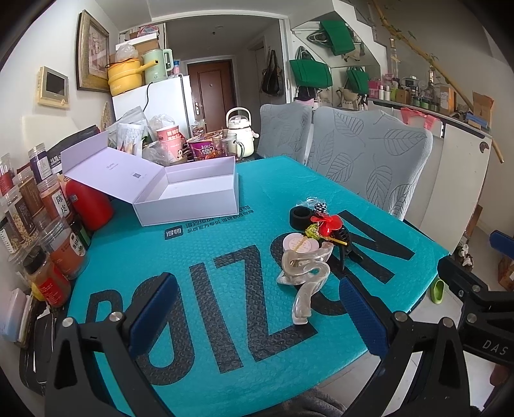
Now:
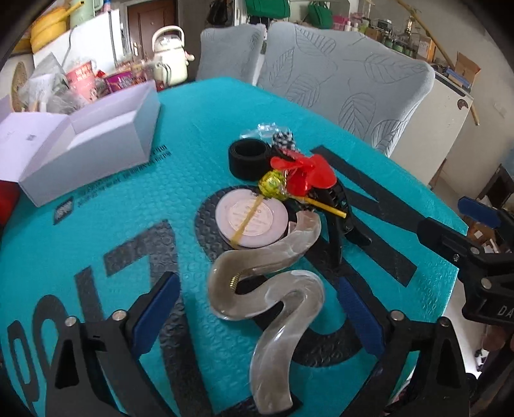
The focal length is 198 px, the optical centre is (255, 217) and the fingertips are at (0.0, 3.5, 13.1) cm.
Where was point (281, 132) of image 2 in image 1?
[319, 203]
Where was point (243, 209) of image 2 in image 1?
[296, 241]
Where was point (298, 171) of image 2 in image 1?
[324, 223]
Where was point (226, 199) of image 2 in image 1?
[287, 237]
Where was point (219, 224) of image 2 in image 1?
[284, 248]
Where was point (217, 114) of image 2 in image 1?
[281, 187]
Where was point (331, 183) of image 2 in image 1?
[339, 227]
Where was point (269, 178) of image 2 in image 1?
[310, 228]
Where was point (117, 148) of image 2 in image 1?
[220, 202]
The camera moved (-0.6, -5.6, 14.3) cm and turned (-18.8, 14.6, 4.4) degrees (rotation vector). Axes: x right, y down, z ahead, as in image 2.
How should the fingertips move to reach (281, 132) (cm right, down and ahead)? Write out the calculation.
In image 1: (319, 203)
Lens distortion: too large to triangulate
Depth: about 19.2 cm
Right of the camera: about 2.7 cm
Down from the camera: about -8.9 cm
From the fingertips = (right, down, depth) - fingertips = (2.7, -8.9, 19.2) - (0.0, 3.5, 13.1) = (2.7, -12.4, 6.1) cm
Is that point where the fingertips would close? no
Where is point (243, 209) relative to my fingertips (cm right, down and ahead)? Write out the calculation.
In image 1: (296, 241)
Lens distortion: small
Corrected for the turn = (296, 241) rotated by (18.8, -14.6, -4.4) degrees = (244, 174)
Shift in y = 174 - 209 = -35 px
Pixels from centre = 174 - 217 = -43 px
Depth = (focal length * move down - pixels from centre * move ahead) / shift = (198 * (-5.6) - (-43) * 14.3) / (-35) = (-1108.8 - (-614.9)) / (-35) = -493.9 / (-35) = 14.1 cm
Right of the camera = (x - centre x) * depth / focal length = (243 - 255) * 14.1 / 198 = -0.9 cm
Down from the camera = (y - centre y) * depth / focal length = (209 - 217) * 14.1 / 198 = -0.6 cm
From the fingertips = (right, down, depth) - fingertips = (-0.9, -0.6, 14.1) - (0.0, 3.5, 13.1) = (-0.9, -4.1, 1.0) cm
Is that point where the fingertips would close? no
